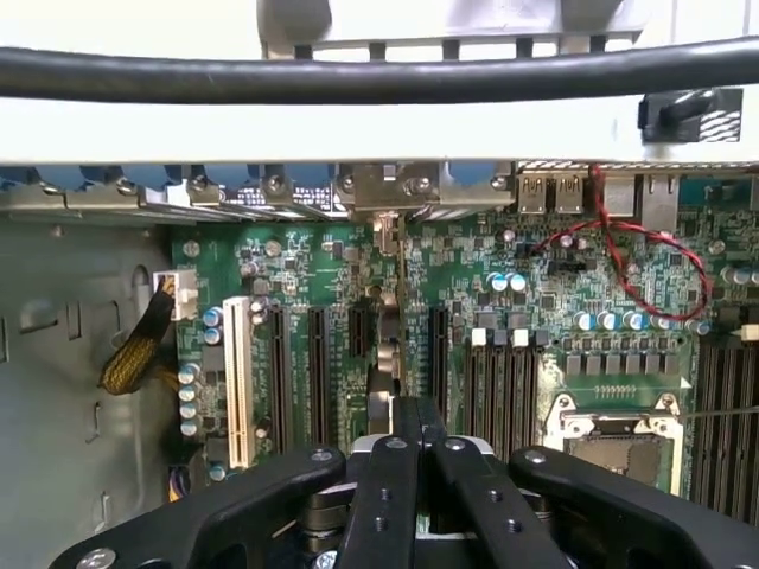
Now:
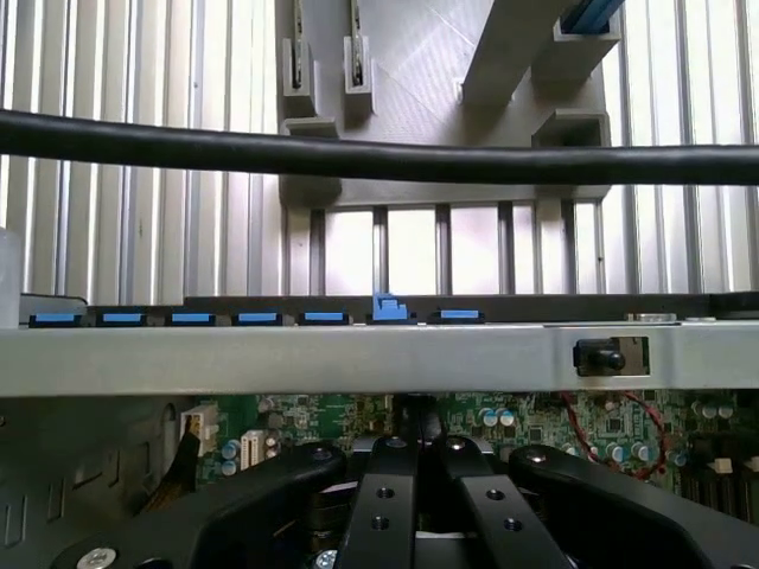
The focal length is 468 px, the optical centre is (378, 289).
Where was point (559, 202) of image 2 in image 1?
[588, 38]
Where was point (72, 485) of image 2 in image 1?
[19, 329]
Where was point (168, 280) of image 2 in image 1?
hidden
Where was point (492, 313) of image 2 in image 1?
hidden
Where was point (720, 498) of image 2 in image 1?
[739, 368]
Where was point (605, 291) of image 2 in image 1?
hidden
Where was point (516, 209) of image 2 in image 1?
[537, 46]
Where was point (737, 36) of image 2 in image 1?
out of view
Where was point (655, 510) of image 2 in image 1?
on the gripper
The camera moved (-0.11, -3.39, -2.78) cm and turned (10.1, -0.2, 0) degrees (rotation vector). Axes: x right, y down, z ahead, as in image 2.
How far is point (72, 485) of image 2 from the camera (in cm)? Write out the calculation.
In image 1: (19, 329)
Lens distortion: small
With the camera's turn undone = (19, 329) rotated by (-10.1, 0.2, 0) degrees = (10, 414)
Shift in y = 414 − 485 = -71 px
Pixels from centre = 414 − 289 = 125 px
Depth = (focal length × move down − pixels from centre × move ahead) / shift = (468 × (-3.39) − 125 × (-2.78)) / (-71) = (-1586.52 − (-347.5)) / (-71) = -1239.02 / (-71) = 17.5 cm
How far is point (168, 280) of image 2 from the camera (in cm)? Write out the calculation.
In image 1: hidden, so can't triangulate
Depth ≈ 28.5 cm
